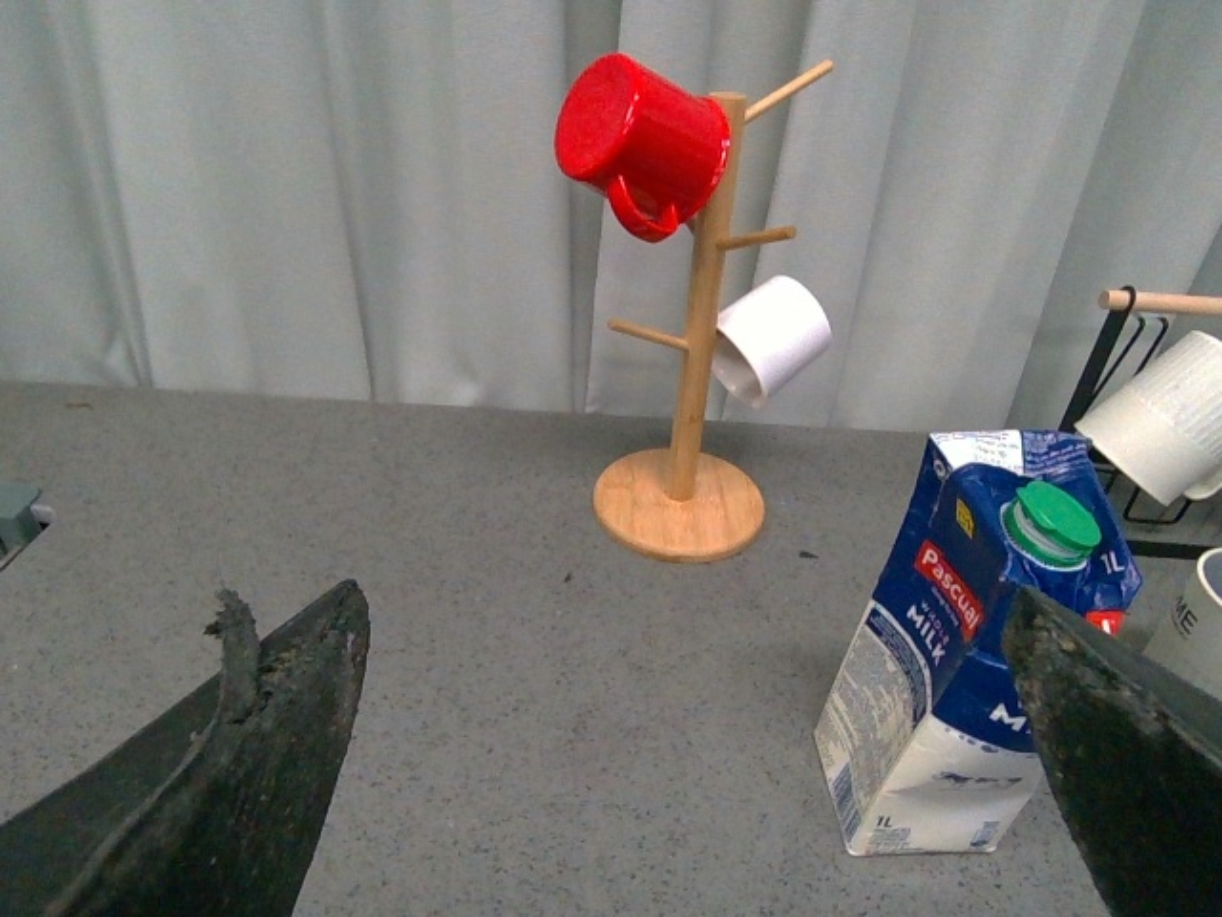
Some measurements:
I want the one farther from the camera, the milk at (965, 660) or the small white cup at (774, 339). the small white cup
the red mug at (640, 140), width
In inches, please. roughly 3.7 inches
How far off is the wooden mug tree at (688, 383) from the milk at (965, 660), in inches? roughly 11.0 inches
Q: distance between the red mug at (640, 140) and the small white cup at (774, 339), in inches? roughly 6.7 inches
How far does the red mug at (640, 140) lie from the point of view of this shot, in inches? roughly 14.8 inches
